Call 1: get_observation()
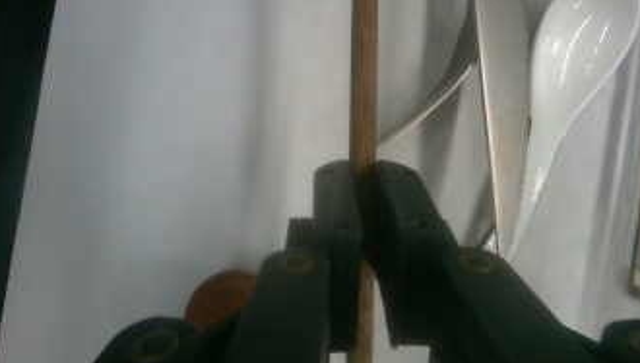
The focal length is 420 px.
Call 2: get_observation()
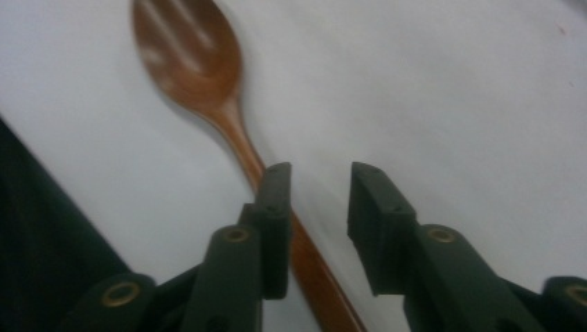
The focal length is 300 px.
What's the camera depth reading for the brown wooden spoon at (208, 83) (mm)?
114 millimetres

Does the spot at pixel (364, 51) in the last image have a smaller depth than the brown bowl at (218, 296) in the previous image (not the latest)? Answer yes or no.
no

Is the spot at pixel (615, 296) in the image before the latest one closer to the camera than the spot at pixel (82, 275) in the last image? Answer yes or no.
no

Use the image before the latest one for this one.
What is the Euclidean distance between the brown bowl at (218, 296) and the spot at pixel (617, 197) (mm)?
186 millimetres

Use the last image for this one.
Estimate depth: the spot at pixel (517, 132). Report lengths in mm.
139 millimetres

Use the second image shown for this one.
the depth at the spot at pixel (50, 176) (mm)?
138 millimetres

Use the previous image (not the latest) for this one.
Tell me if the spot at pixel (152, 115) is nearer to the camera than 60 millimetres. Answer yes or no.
no

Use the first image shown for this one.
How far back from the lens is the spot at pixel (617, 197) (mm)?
196 millimetres

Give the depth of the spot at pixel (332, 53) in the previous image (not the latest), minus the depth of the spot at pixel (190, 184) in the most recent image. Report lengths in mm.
21 millimetres

